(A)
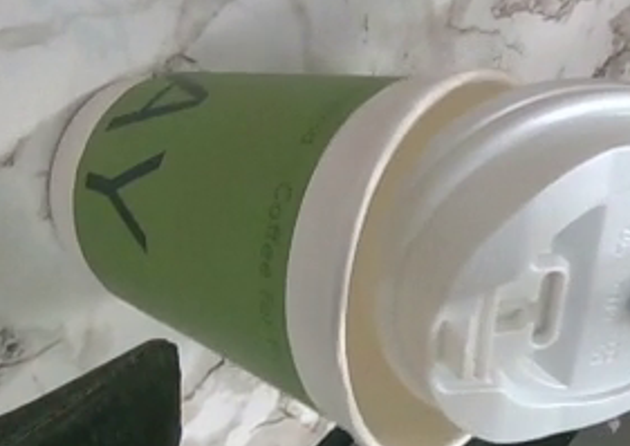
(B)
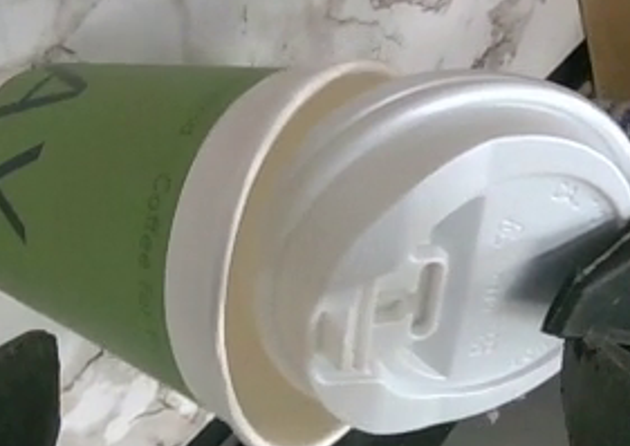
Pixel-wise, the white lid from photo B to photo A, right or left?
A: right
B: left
A
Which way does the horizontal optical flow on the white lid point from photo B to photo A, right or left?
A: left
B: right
B
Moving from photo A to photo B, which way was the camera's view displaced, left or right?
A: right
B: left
A
